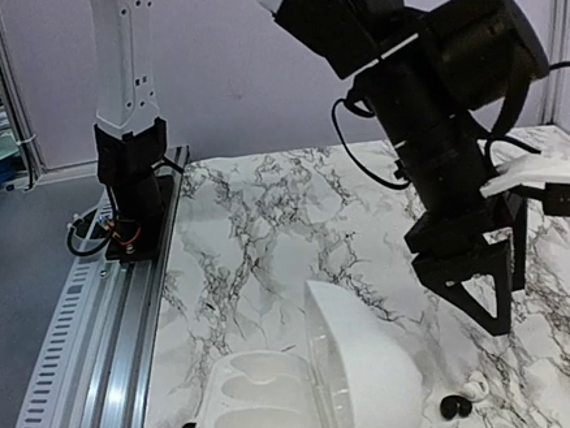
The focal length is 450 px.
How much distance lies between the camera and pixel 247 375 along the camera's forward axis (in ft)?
0.29

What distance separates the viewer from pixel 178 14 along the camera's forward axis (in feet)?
2.19

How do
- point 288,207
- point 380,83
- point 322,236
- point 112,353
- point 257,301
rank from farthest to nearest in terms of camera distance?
point 288,207, point 322,236, point 257,301, point 112,353, point 380,83

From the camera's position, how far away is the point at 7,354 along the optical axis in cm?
39.9

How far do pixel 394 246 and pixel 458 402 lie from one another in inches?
8.53

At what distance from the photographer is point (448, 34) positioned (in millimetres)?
245

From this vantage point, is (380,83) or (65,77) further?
(65,77)

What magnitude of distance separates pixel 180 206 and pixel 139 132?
15.1 cm

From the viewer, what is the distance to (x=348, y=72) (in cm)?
28.4

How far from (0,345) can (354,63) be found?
17.78 inches

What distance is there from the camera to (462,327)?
0.40 meters

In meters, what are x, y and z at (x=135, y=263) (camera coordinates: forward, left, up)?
(0.522, 0.180, -0.060)

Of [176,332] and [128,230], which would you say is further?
[128,230]

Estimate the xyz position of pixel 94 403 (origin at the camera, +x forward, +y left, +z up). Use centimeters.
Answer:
(35.3, 16.9, -17.1)

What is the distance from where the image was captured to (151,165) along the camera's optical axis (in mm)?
542

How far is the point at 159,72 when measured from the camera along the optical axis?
0.71 m

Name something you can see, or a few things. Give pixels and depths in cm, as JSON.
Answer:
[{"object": "white charging case", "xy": [281, 427], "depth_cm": 7.4}]

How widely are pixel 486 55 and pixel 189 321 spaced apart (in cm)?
35.4
